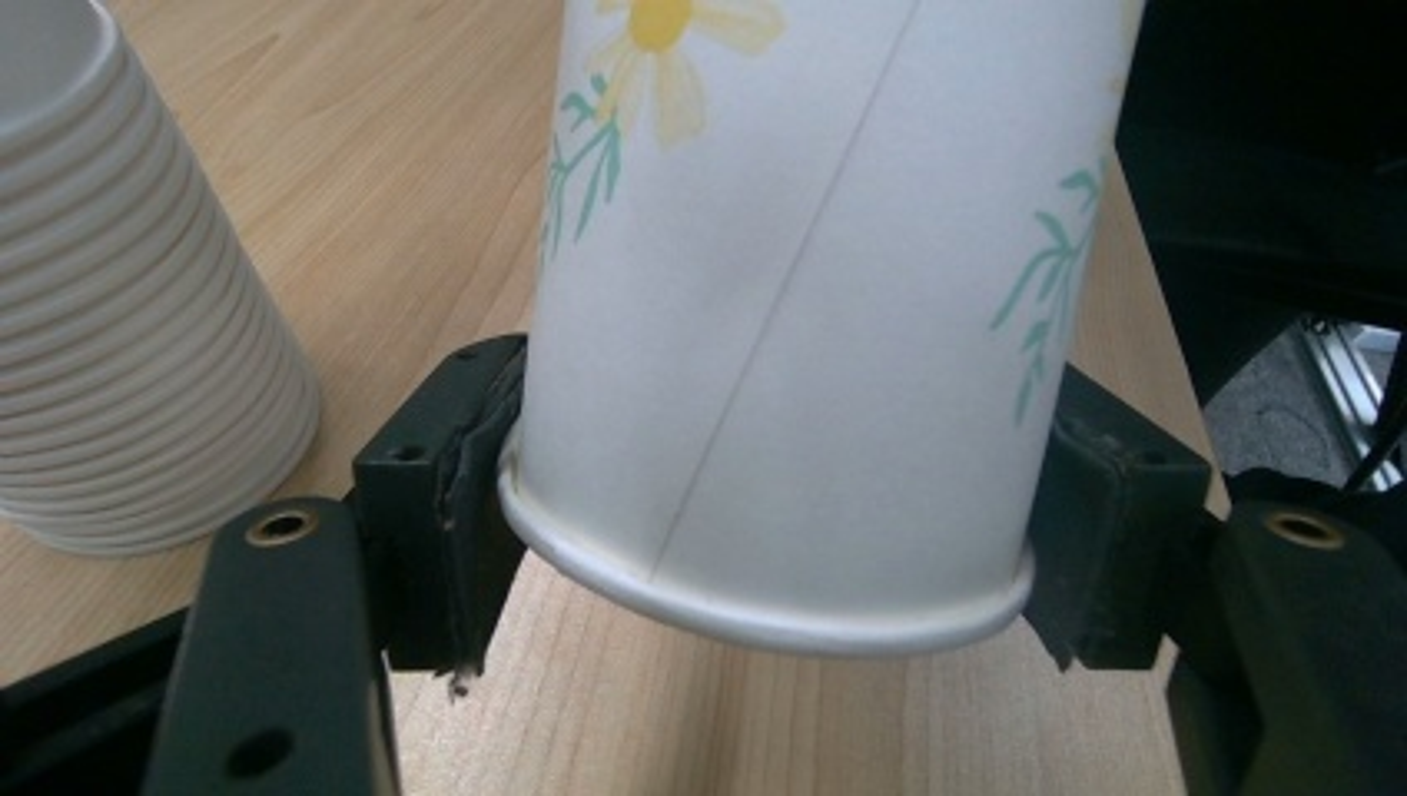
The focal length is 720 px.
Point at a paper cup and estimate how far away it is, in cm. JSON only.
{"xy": [827, 157], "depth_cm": 4.4}
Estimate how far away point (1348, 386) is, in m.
1.074
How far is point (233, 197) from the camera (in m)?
0.254
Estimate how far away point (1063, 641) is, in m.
0.064
